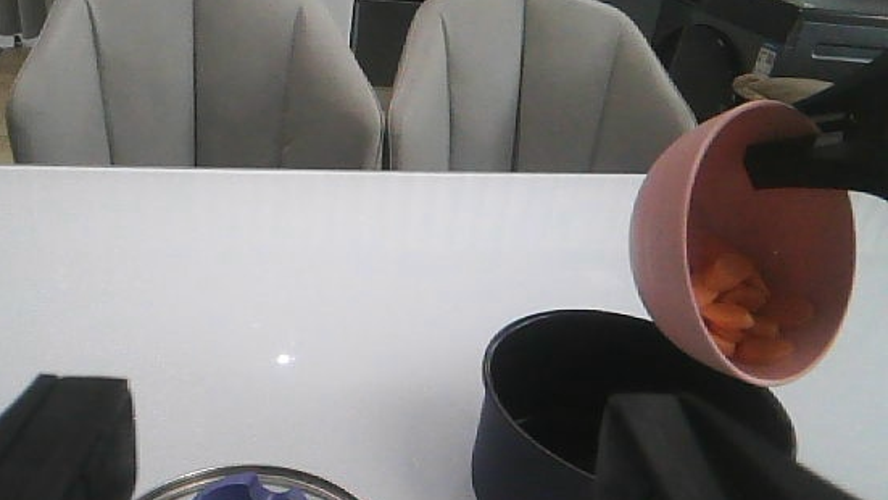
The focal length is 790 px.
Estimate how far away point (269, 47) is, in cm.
108.0
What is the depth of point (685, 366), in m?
0.50
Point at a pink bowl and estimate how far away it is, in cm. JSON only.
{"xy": [796, 233], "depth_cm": 41.7}
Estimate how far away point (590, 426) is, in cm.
54.5
